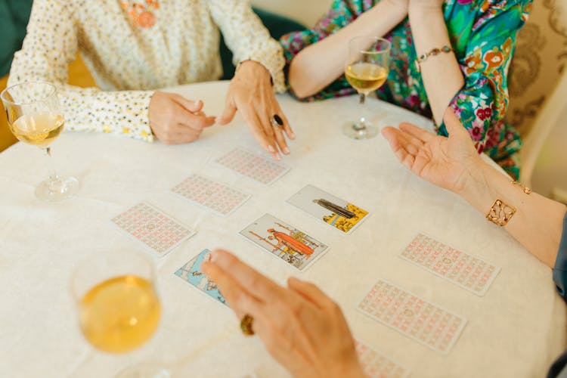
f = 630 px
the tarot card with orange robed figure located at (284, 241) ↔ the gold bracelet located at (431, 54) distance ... 421 millimetres
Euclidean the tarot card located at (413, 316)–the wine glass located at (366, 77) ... 393 millimetres
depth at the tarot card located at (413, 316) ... 709 millimetres
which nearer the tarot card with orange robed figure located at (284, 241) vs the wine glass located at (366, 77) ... the tarot card with orange robed figure
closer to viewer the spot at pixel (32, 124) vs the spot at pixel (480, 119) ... the spot at pixel (32, 124)
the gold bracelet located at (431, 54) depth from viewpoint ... 1000 millimetres
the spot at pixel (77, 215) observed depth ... 809 millimetres
